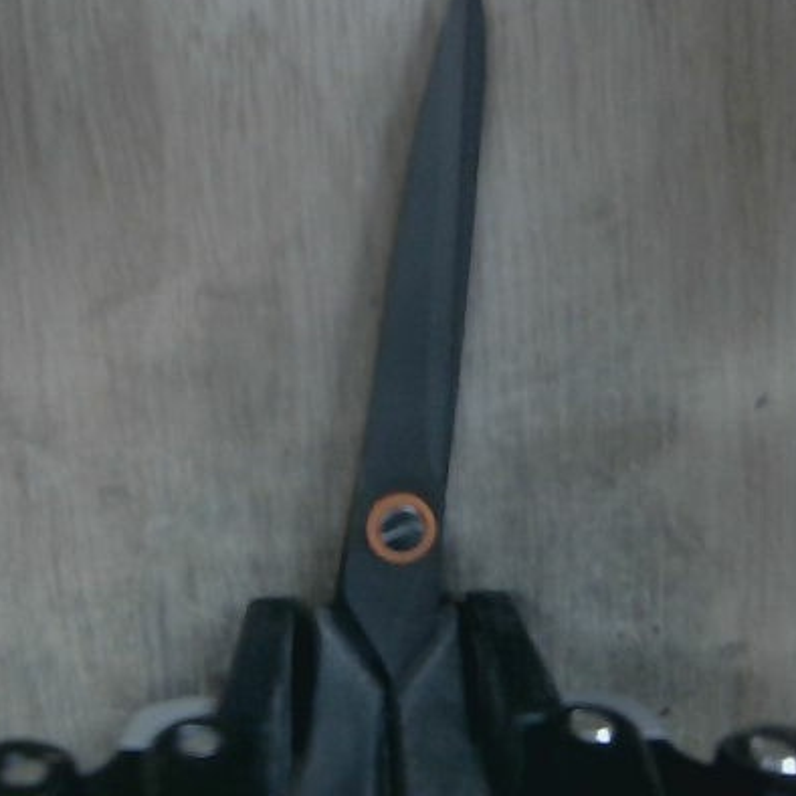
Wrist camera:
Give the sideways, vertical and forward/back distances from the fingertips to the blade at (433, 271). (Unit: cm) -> 1 cm right / 7 cm up / 2 cm back.
